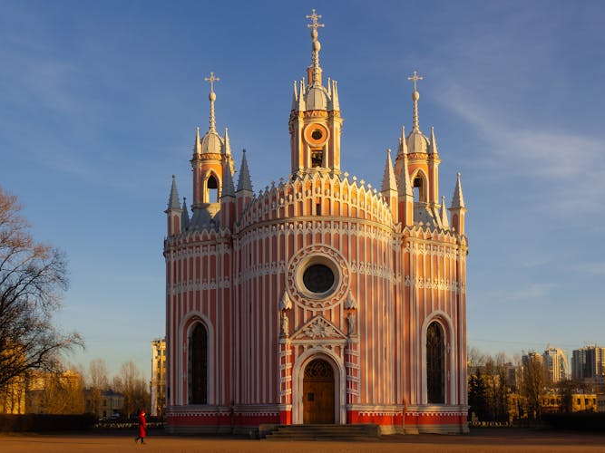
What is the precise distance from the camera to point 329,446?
41055mm

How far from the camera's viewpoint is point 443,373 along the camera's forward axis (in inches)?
2347

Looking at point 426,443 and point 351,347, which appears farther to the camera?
point 351,347

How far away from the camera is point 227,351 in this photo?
188 ft

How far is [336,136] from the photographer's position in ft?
192

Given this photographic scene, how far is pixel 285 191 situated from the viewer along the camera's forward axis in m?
54.4

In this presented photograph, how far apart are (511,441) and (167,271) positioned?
88.3 ft

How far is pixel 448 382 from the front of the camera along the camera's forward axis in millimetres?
59493

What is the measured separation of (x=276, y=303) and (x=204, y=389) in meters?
9.03

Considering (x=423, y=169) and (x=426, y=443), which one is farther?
(x=423, y=169)

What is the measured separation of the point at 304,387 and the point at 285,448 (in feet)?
42.4

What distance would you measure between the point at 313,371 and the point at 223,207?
1272cm

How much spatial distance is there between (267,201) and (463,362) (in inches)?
689

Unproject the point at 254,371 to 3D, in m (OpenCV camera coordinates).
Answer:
(-2.86, 8.59, 54.21)

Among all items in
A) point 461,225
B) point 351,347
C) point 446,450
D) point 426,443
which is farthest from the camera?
point 461,225

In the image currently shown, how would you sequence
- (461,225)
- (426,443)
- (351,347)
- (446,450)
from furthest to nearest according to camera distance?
(461,225) > (351,347) > (426,443) > (446,450)

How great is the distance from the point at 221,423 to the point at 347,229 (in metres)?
14.6

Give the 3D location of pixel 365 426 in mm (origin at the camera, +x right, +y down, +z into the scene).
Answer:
(3409, 10736, 48945)

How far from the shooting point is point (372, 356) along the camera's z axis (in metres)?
53.3

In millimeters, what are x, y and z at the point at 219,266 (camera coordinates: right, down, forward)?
(-5298, 2591, 58604)

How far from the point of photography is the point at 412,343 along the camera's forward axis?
58.4 meters

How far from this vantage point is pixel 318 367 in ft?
174

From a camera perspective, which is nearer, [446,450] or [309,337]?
[446,450]
